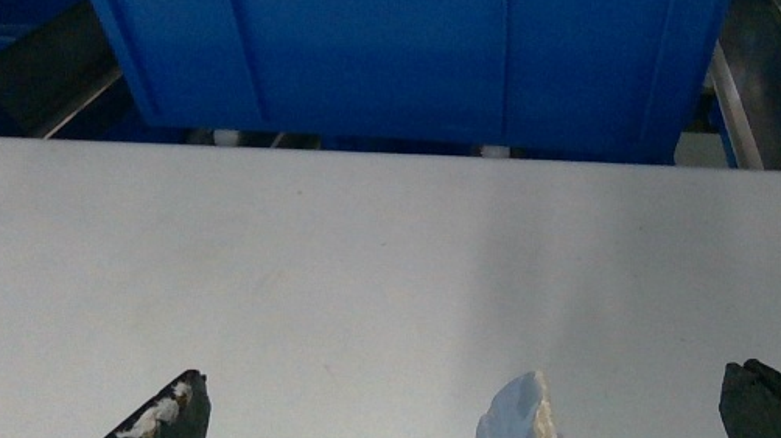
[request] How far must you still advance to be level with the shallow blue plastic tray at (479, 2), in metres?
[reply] Close to 0.33 m.
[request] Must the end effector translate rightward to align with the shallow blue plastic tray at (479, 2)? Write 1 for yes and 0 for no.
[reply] 1
